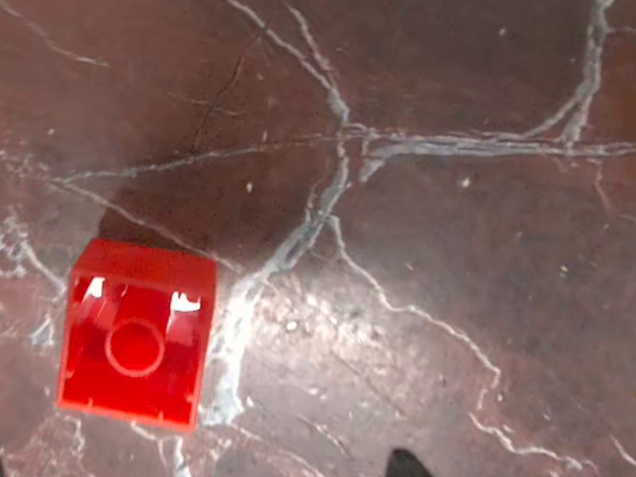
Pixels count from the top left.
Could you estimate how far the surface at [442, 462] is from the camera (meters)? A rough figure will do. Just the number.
0.17
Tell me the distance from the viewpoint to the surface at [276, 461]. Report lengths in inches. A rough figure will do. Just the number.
7
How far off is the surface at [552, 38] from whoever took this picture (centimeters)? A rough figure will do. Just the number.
14
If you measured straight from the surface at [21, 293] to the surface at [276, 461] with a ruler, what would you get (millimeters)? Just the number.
81
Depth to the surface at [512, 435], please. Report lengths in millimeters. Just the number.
174
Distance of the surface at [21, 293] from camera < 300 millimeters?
Yes
